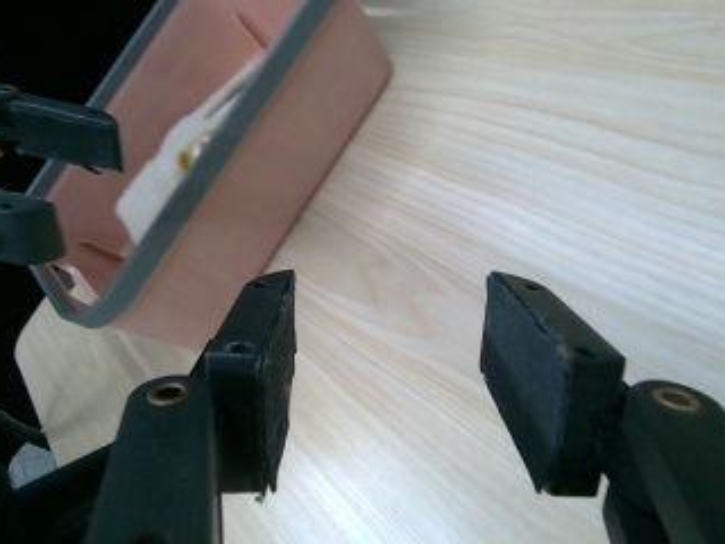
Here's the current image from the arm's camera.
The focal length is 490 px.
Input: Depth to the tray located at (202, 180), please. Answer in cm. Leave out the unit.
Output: 25.9
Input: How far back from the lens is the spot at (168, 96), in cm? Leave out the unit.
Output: 41.1
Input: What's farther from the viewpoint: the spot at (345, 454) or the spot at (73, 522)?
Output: spot at (345, 454)
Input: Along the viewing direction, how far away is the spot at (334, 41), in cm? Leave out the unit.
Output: 28.9
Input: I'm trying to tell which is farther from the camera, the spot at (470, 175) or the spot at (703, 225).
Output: spot at (470, 175)
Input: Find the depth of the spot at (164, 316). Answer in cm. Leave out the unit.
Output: 28.1
